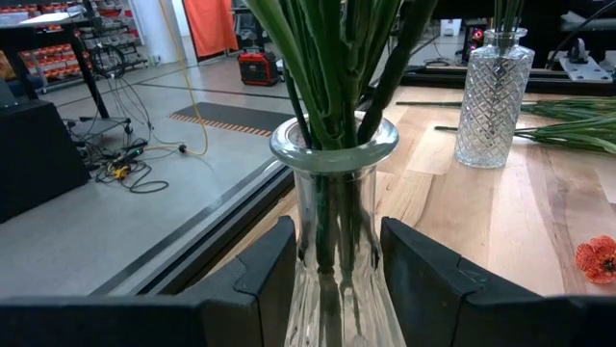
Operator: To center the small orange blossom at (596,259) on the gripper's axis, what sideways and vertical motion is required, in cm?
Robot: right by 18.2cm; down by 6.9cm
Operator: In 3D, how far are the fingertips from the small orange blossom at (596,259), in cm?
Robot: 21.1cm
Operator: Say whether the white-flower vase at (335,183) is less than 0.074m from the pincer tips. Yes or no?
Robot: yes
